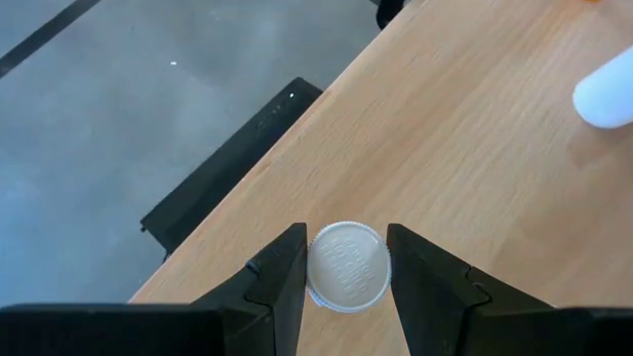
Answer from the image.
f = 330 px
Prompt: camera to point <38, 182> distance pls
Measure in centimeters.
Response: About 113.9 centimeters

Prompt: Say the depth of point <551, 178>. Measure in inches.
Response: About 6.8 inches

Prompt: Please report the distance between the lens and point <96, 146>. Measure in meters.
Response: About 1.169 meters

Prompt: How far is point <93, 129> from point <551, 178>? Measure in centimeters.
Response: About 137.7 centimeters

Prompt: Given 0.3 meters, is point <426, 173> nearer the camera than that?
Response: Yes

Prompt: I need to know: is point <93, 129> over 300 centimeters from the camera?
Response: No

